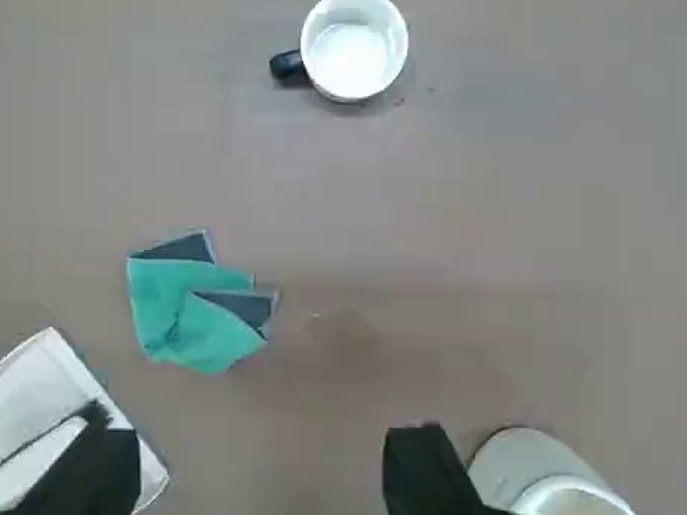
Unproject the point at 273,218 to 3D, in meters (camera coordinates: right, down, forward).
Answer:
(-0.076, -0.042, 0.614)

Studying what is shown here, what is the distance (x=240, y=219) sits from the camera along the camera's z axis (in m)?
0.612

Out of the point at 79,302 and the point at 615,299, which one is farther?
the point at 615,299

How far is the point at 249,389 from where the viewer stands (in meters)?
0.646

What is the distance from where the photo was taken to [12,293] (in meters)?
0.606

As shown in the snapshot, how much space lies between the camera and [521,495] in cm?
55.0

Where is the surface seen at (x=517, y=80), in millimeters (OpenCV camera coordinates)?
(180, -184, 609)

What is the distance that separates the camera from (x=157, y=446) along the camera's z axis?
64.9cm

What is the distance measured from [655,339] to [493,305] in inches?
7.51

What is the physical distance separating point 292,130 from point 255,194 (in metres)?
0.078

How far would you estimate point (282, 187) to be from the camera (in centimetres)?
60.9

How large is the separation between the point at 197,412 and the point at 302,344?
0.477 feet

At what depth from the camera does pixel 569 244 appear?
2.113ft

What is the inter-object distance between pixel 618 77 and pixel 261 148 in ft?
1.249

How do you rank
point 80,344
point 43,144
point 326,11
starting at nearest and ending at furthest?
point 326,11 < point 43,144 < point 80,344

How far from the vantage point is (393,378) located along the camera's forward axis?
656 mm

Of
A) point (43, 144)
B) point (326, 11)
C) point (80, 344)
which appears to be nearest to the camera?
point (326, 11)

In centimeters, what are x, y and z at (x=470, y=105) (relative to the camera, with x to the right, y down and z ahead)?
(13.1, -15.9, 61.0)

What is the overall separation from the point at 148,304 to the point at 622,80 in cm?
55.6

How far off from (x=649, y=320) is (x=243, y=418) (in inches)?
18.57

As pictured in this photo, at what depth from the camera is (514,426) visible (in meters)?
0.676

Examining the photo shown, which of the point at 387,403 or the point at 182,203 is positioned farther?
the point at 387,403
